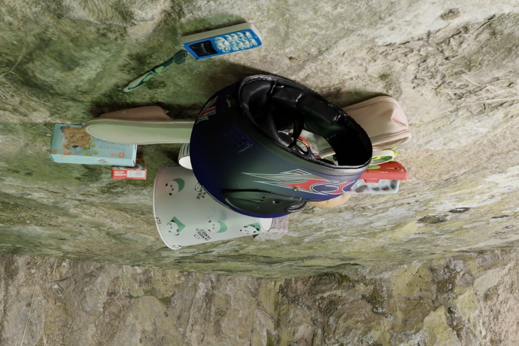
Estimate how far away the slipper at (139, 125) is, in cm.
99.5
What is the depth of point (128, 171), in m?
1.135
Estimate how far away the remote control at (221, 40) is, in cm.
74.9
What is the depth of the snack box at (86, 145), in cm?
106.5
